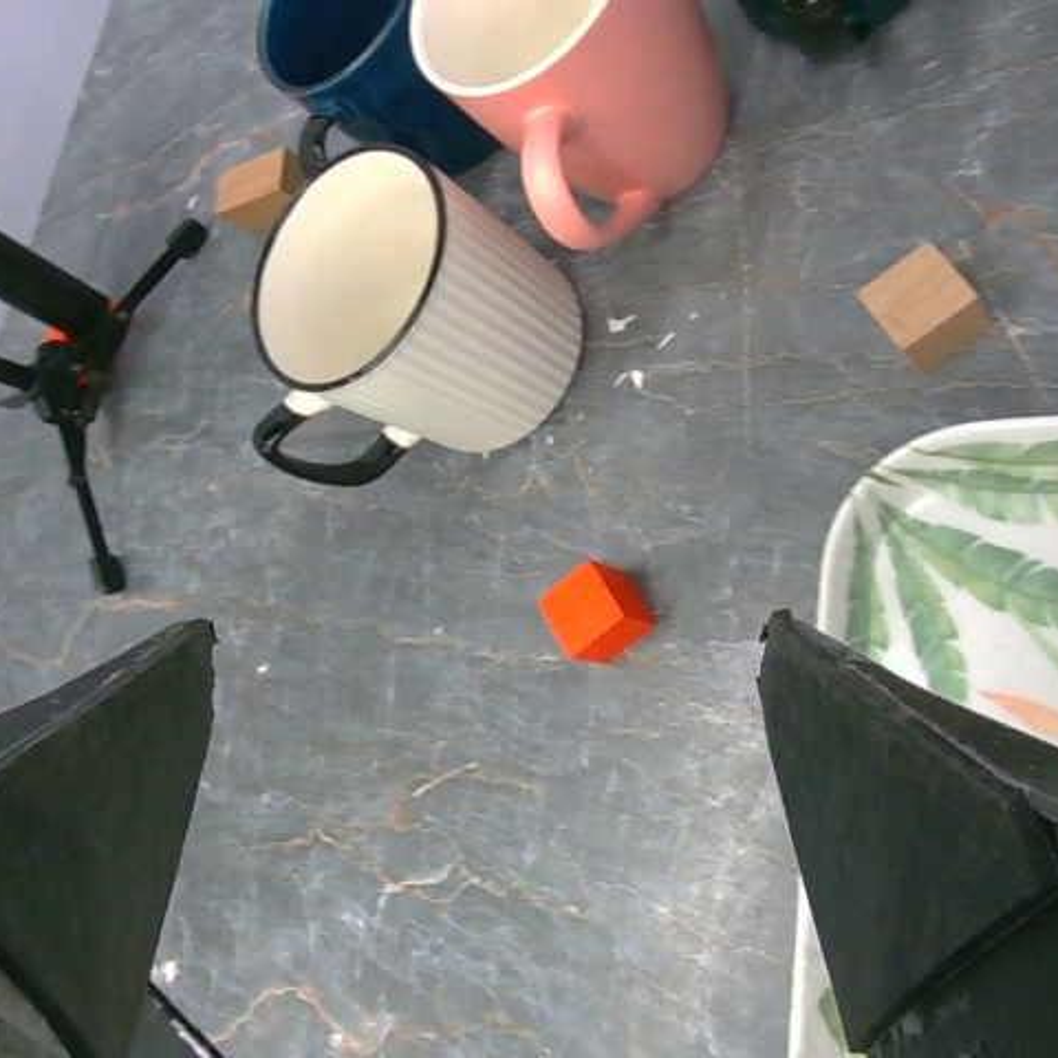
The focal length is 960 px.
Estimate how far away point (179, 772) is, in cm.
13.1
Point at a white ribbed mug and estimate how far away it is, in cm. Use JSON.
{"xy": [477, 298], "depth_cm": 31.4}
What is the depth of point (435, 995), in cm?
35.9
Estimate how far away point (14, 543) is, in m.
0.603
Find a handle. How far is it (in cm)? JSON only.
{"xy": [549, 122], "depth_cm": 29.0}
